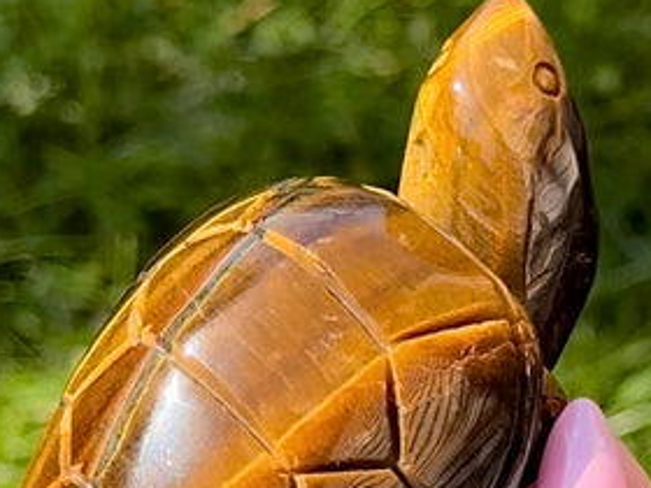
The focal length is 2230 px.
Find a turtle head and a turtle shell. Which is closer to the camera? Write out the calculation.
Turtle head: at (508, 163), depth ≈ 27.9 cm
Turtle shell: at (268, 472), depth ≈ 24.6 cm
Depths: 24.6 < 27.9
Closer: turtle shell
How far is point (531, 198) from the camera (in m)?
0.279
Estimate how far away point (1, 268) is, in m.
0.369
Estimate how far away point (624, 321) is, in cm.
35.7
